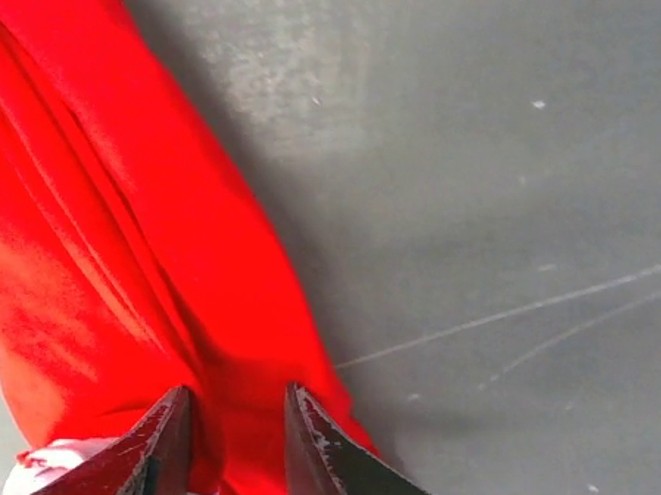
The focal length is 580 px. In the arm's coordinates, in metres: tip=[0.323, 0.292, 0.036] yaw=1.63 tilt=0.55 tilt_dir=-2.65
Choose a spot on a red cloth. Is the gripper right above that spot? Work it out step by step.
Red cloth: pixel (12, 127)
Spot straight below the gripper: (238, 398)
Gap right in the picture ≈ -0.058 m
Gap up in the picture ≈ 0.065 m
Picture right, in the arm's axes = (cos(yaw), sin(yaw)) = (cos(1.63), sin(1.63)) = (-0.059, 0.998)
Picture up, in the arm's axes = (-sin(yaw), cos(yaw)) = (-0.998, -0.059)
Move = gap right × picture right + gap up × picture up = -0.058 × (-0.059, 0.998) + 0.065 × (-0.998, -0.059) = (-0.061, -0.062) m
New position = tip + move = (0.323, 0.292) + (-0.061, -0.062) = (0.262, 0.230) m
Distance to move = √((-0.061)² + (-0.062)²) = 0.087 m
Lined up (within 0.02 m)? 0.087 ≥ 0.02, so no
